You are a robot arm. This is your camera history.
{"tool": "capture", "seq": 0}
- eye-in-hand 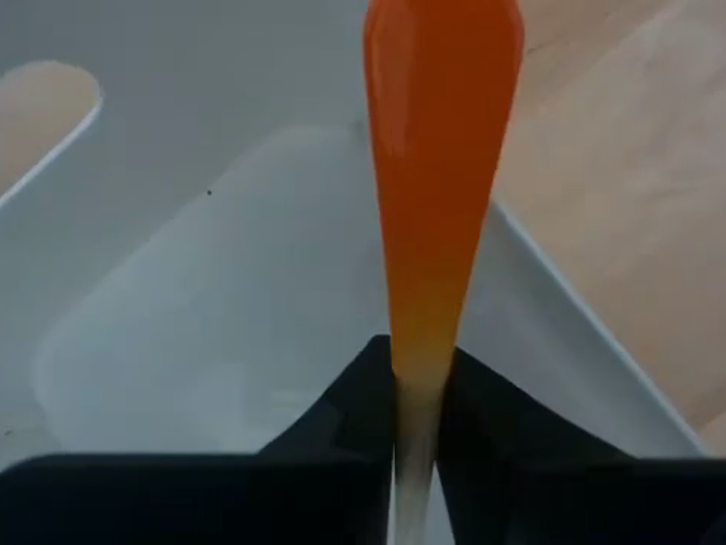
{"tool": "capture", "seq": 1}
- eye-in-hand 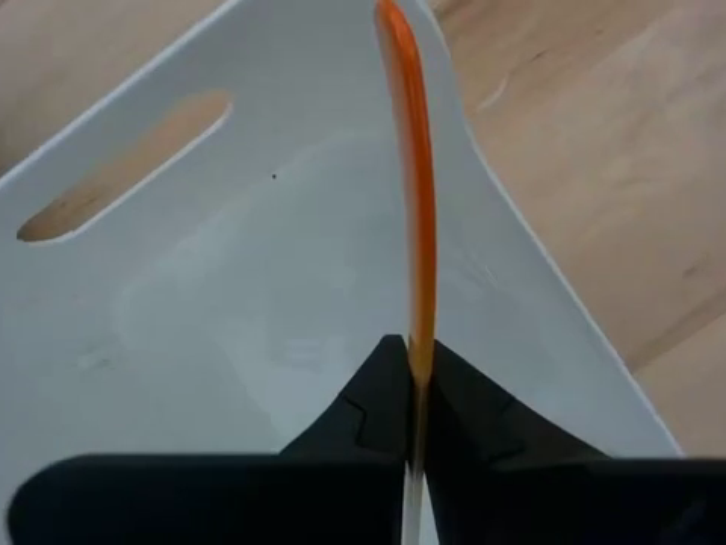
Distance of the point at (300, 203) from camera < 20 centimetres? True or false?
true
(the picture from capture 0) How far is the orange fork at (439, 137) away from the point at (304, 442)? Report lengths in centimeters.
4.6
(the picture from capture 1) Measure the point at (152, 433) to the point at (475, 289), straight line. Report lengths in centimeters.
12.5
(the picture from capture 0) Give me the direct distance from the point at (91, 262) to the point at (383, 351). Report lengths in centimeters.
9.8
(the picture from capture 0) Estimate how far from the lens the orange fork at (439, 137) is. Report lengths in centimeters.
7.1
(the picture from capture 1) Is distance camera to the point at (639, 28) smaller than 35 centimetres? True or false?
true
